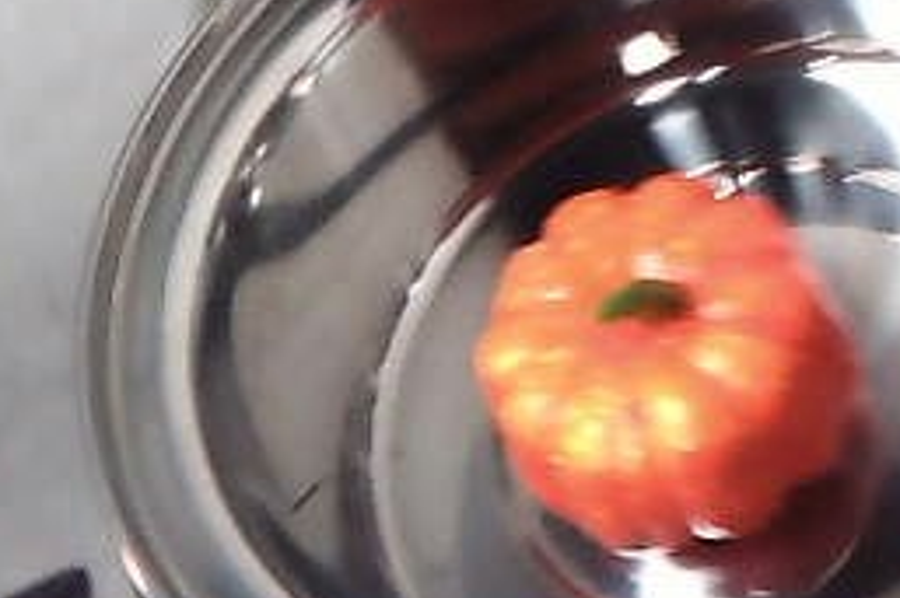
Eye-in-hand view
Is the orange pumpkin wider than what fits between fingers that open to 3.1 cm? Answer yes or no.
yes

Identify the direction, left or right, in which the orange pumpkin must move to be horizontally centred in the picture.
left

